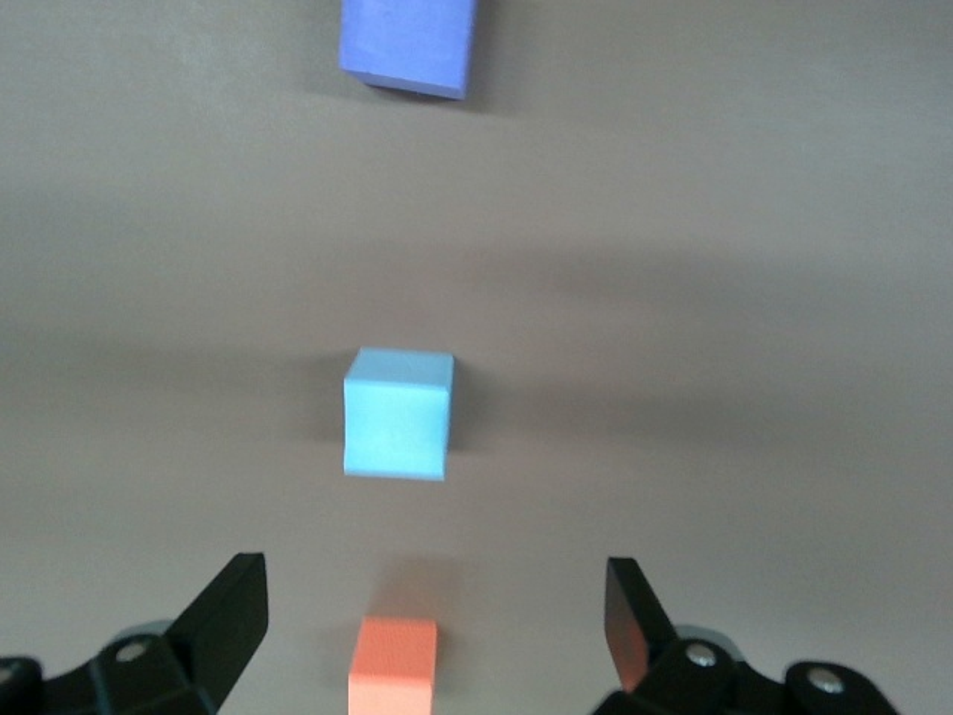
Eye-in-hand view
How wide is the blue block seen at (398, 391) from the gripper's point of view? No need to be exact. Approx. 0.06 m
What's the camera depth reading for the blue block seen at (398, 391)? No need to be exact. Approx. 0.33 m
